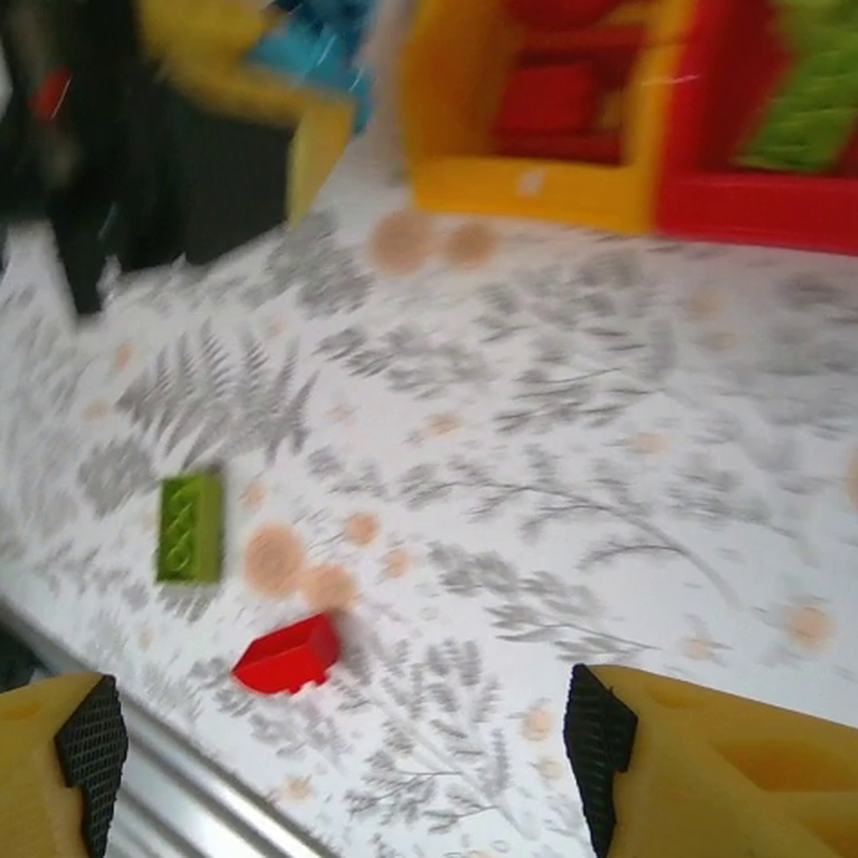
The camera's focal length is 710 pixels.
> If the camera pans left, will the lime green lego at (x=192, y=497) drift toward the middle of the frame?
Yes
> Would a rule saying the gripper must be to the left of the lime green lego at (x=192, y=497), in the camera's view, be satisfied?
No
